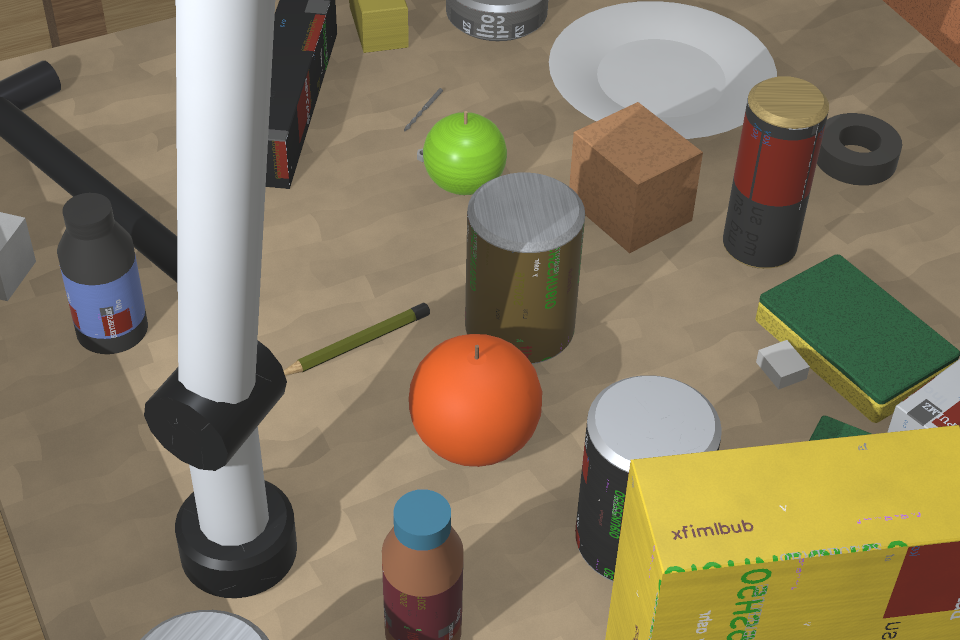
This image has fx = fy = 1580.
Looking at the block at column 380, row 24 and the spot at pixel column 815, row 139, the camera sits closer to the spot at pixel column 815, row 139.
Looking at the can at column 774, row 171 and the spot at pixel column 651, row 8, the camera sits closer to the can at column 774, row 171.
In camera coordinates, the sponge at column 855, row 335 has a depth of 103.2 cm.
Of the two, the spot at pixel column 489, row 1 and the spot at pixel column 81, row 336, the farther is the spot at pixel column 489, row 1.
A straight line from the box at column 296, row 80 to the block at column 380, row 24 would be 11.8 cm long.
